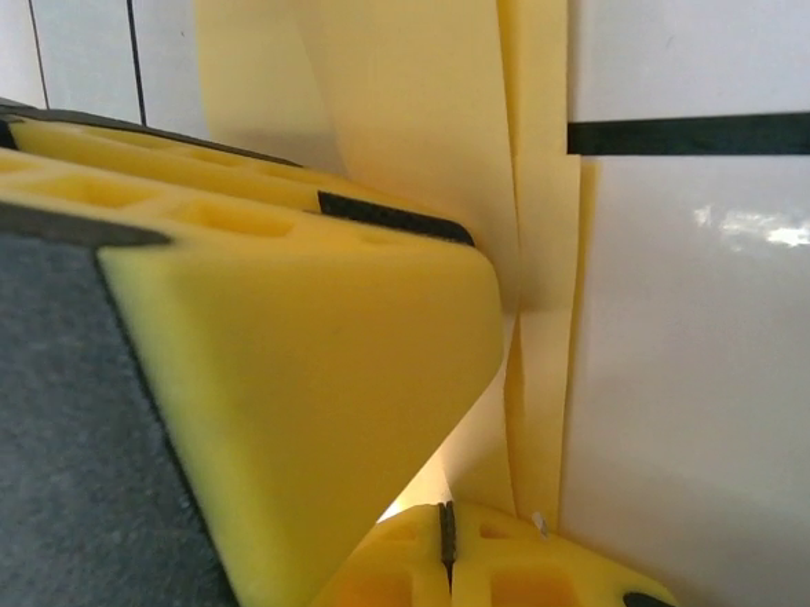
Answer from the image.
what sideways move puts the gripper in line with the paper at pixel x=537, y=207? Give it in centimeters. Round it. right: 1
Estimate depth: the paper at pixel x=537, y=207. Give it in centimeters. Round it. 7
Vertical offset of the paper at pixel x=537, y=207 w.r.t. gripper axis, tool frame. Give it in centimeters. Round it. up: 6
